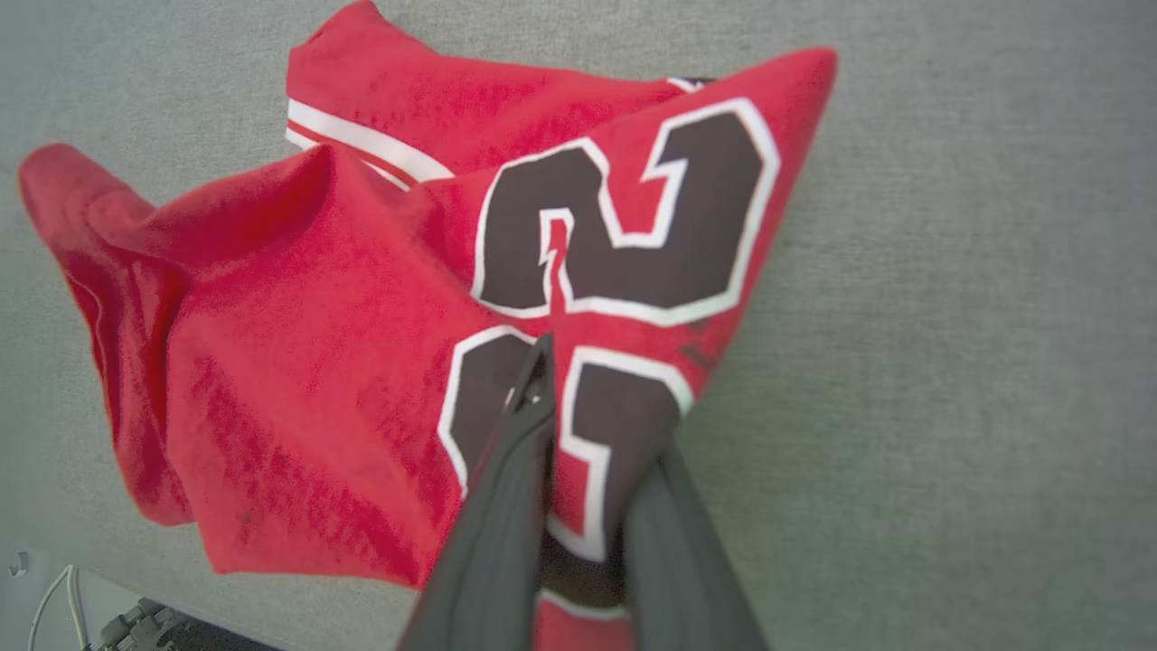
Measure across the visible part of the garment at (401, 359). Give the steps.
True size ~ 18.5 cm
Endpoints: (378, 577), (434, 52)
Size in pixels = sqrt((434 - 378)**2 + (577 - 52)**2) = 528 px
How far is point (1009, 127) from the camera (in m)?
0.13
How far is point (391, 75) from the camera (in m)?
0.17
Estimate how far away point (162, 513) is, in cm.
17.2
